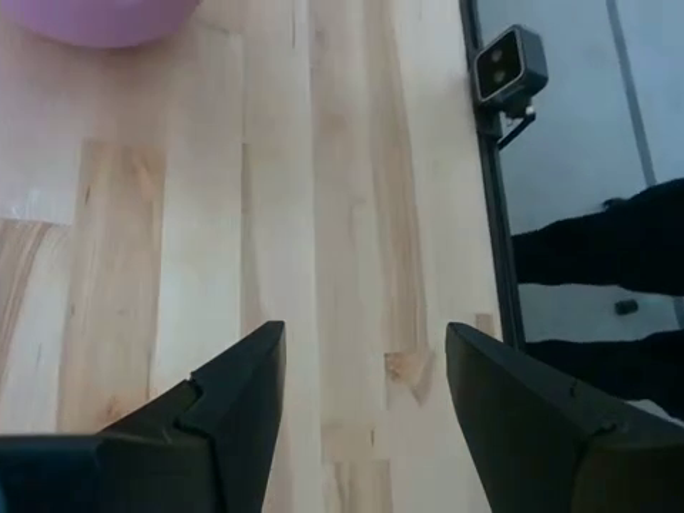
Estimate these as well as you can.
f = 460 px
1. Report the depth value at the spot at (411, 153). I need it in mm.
340 mm
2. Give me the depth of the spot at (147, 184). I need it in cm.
25.2 cm
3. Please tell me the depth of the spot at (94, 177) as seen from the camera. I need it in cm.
24.1 cm
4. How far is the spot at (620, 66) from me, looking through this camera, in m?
1.986 m
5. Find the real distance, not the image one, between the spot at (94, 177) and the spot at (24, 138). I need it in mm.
38 mm
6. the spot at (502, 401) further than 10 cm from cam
Nope
